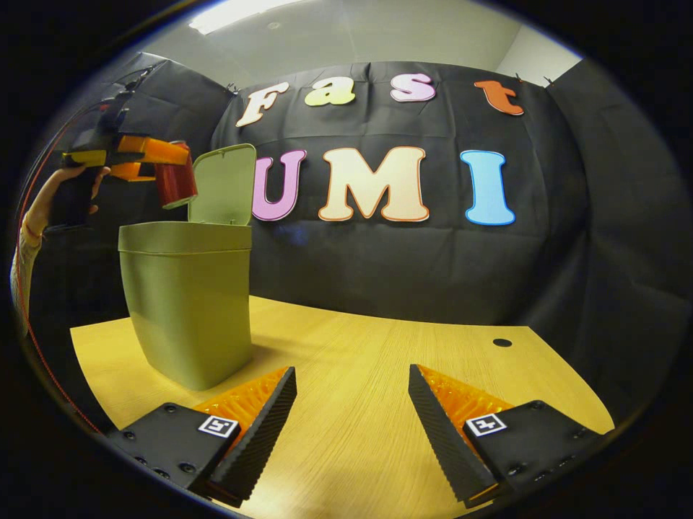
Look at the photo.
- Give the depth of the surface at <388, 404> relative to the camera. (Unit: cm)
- Approximately 29.3 centimetres.
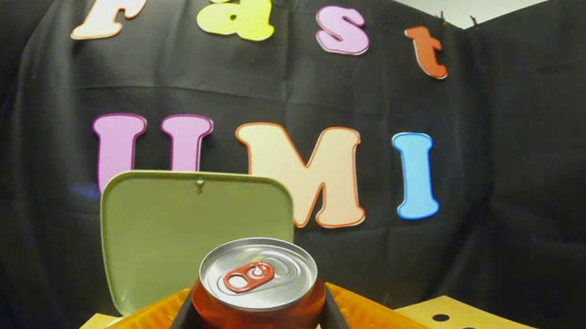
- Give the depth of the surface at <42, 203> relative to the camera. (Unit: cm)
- Approximately 49.1 centimetres.
